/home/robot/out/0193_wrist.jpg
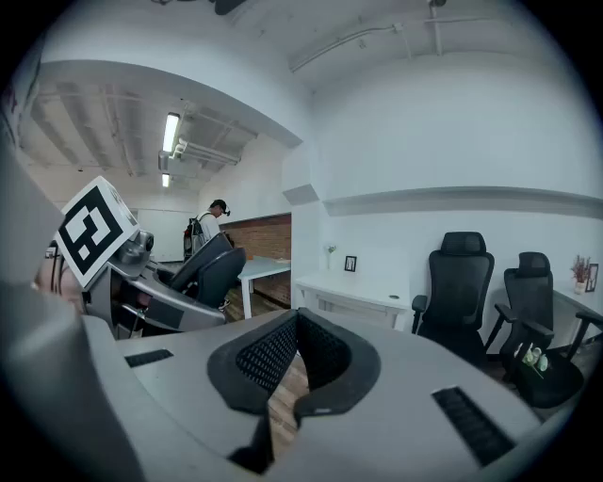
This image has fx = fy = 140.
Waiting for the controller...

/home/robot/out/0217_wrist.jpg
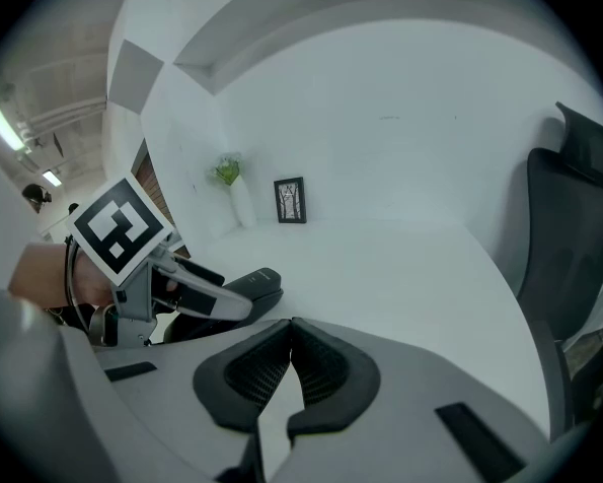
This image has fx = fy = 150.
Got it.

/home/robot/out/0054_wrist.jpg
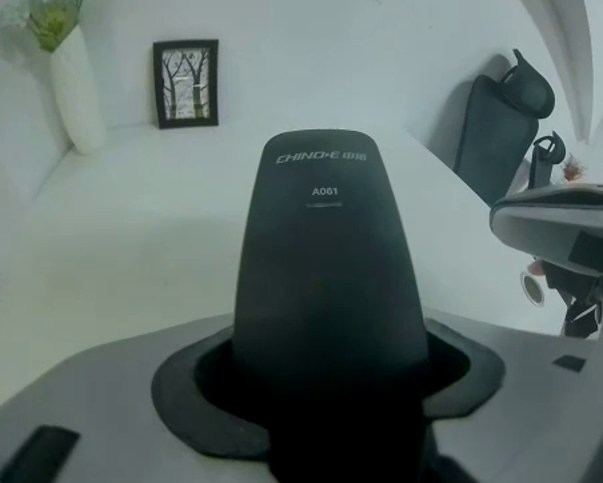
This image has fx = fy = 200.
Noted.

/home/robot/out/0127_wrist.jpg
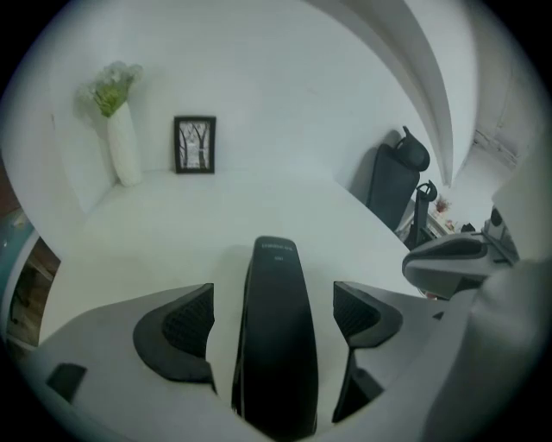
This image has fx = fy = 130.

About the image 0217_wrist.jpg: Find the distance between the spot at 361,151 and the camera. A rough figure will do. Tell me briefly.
1 foot from the camera.
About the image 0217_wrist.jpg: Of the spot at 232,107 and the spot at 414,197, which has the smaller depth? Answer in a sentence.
I'd say the spot at 414,197.
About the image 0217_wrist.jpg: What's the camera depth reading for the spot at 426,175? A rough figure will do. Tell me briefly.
Around 1 foot.
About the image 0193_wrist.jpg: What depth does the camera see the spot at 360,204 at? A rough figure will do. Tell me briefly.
Estimated at 4 feet.
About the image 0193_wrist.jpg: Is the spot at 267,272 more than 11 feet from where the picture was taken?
No
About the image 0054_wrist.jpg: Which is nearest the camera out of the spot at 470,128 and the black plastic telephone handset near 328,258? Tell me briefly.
Looks like the black plastic telephone handset near 328,258.
